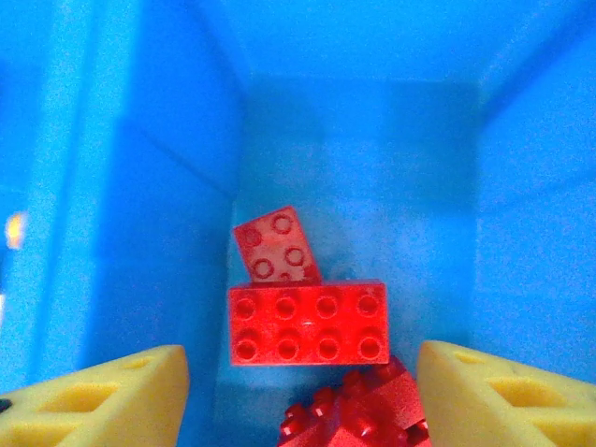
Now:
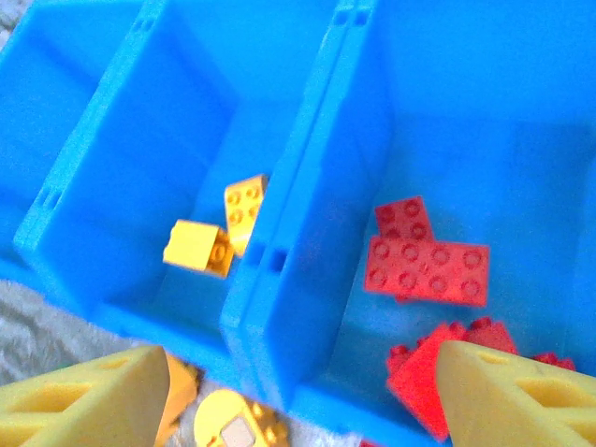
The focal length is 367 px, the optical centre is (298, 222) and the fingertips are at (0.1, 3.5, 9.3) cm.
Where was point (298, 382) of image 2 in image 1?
out of view
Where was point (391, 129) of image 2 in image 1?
[239, 105]
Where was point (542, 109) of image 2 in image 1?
[419, 66]
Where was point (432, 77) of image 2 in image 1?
[281, 29]
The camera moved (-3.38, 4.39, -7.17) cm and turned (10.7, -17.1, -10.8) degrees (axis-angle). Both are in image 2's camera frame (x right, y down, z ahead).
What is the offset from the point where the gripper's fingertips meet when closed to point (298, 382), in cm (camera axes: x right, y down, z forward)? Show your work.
Match in image 1: out of view, so can't triangulate
Depth by eye ≈ 19.0 cm
Right of the camera = (x - centre x) · depth / focal length = (298 - 298) · 19.0 / 367 = 0.0 cm
Down from the camera = (y - centre y) · depth / focal length = (382 - 222) · 19.0 / 367 = 8.3 cm
From the fingertips = (right, down, depth) - fingertips = (0.0, 8.3, 19.0) - (0.1, 3.5, 9.3) = (-0.1, 4.8, 9.7) cm
Between the fingers? no
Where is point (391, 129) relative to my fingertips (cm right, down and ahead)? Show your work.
Match in image 1: (239, 105)
Lens distortion: small
Without the rotation = (239, 105) rotated by (-10.7, 17.1, 10.8) degrees = (365, 178)
Disparity in y = 178 - 129 = 49 px
Pixels from centre = 178 - 222 = -44 px
Depth = (focal length · move down - pixels from centre · move ahead) / disparity = (367 · 4.39 - (-44) · (-7.17)) / 49 = (1611.13 - 315.48) / 49 = 1295.65 / 49 = 26.4 cm
Right of the camera = (x - centre x) · depth / focal length = (391 - 298) · 26.4 / 367 = 6.7 cm
Down from the camera = (y - centre y) · depth / focal length = (129 - 222) · 26.4 / 367 = -6.7 cm
From the fingertips = (right, down, depth) - fingertips = (6.7, -6.7, 26.4) - (0.1, 3.5, 9.3) = (6.6, -10.2, 17.1) cm
Between the fingers? no
